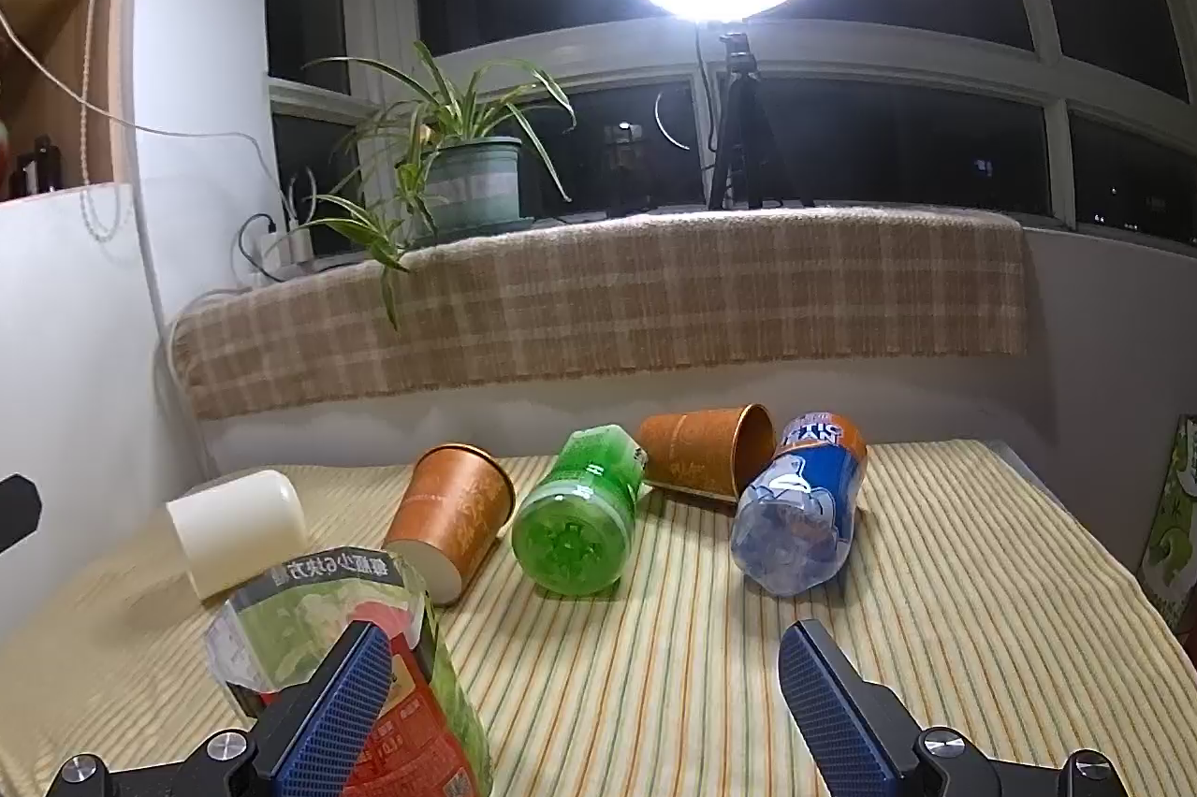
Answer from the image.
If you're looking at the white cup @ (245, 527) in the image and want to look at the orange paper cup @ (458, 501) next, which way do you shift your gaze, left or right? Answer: right
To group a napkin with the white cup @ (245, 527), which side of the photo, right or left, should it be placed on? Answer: left
